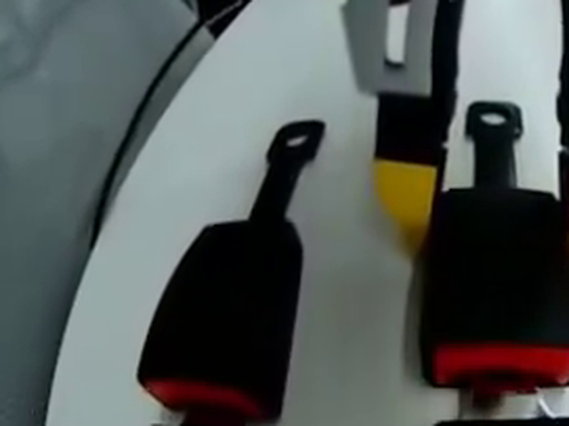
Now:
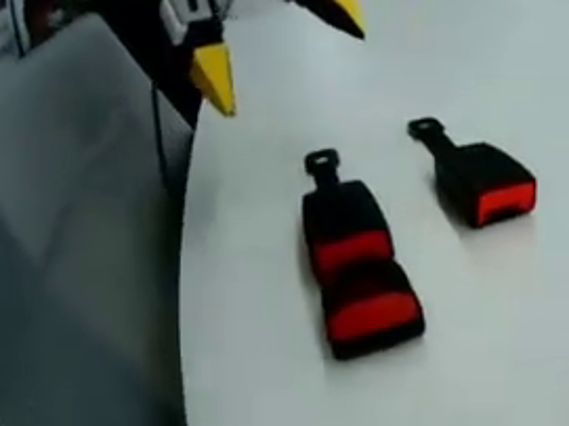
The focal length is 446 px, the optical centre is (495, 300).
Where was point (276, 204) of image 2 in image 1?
[207, 212]
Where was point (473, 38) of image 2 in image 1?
out of view
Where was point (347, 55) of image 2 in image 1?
out of view
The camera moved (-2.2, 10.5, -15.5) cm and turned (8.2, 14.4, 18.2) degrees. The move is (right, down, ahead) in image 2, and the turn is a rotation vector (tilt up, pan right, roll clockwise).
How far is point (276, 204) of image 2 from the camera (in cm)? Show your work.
Match in image 1: (207, 212)
Lens distortion: too large to triangulate
Depth by eye ≈ 29.8 cm
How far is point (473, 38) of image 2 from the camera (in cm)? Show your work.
Match in image 1: out of view, so can't triangulate
Depth by eye ≈ 56.5 cm
